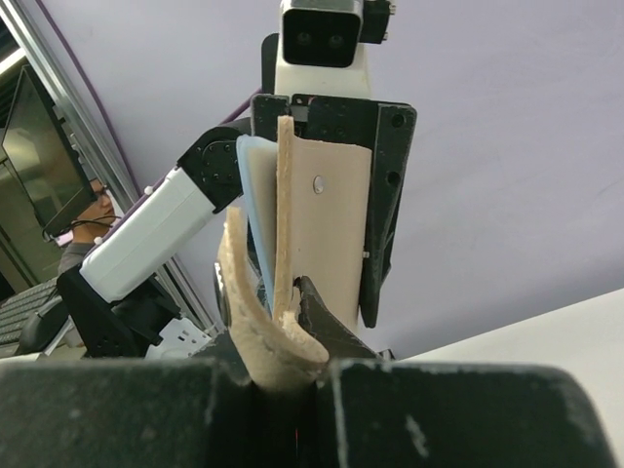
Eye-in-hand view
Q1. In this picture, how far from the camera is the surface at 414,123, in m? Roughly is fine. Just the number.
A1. 0.24

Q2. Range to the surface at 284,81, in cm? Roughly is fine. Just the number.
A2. 26

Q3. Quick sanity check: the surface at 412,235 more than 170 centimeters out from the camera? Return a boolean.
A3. False

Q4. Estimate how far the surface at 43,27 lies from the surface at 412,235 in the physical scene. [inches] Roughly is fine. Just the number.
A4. 28

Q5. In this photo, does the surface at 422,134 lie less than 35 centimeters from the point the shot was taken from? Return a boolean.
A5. False

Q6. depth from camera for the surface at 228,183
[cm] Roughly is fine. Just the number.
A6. 35

